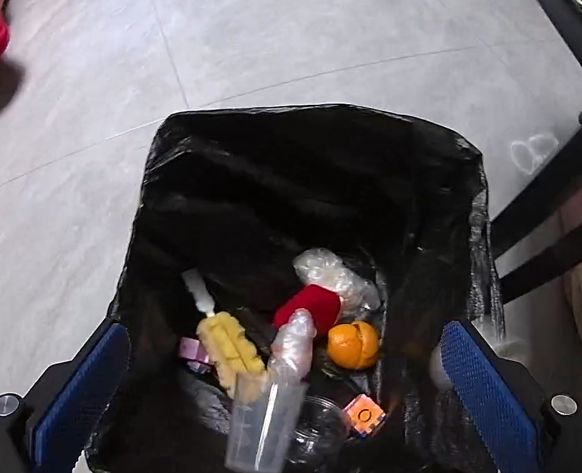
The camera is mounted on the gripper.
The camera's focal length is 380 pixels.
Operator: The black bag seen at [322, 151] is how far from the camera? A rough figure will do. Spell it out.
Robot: Thirty-nine centimetres.
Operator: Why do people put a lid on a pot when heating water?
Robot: A lid traps heat and steam, so the water boils faster.
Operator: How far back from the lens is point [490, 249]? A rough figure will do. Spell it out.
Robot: Thirty centimetres.
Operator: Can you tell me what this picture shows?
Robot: A gripper's two blue-padded fingers reach over an open container lined with black plastic, which holds a mix of small colourful items and clear plastic pieces on a grey tiled floor.
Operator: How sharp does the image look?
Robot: It is a little soft, with some blur near the gripper fingers.
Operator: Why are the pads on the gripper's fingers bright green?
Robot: They aren't green; they're blue.
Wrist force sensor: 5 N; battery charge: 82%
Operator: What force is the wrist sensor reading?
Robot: 5 N
